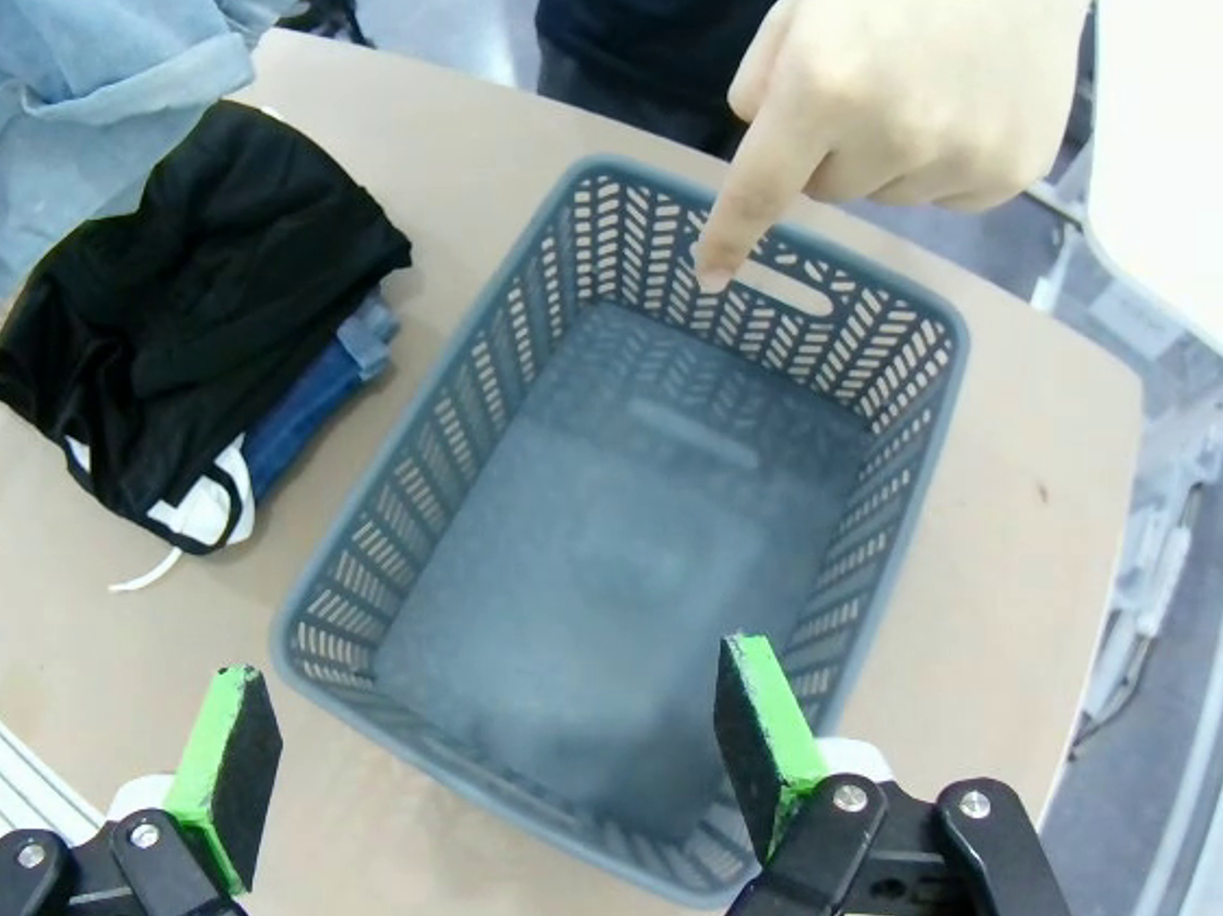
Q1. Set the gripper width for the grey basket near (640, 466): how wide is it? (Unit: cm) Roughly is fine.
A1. about 22 centimeters

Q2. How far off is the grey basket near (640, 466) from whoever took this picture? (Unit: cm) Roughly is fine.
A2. about 46 centimeters

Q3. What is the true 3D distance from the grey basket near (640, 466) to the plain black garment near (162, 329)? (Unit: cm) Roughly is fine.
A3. about 30 centimeters

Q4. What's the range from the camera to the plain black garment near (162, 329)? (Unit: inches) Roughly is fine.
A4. about 17 inches

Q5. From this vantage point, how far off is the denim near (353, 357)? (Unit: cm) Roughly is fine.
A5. about 46 centimeters

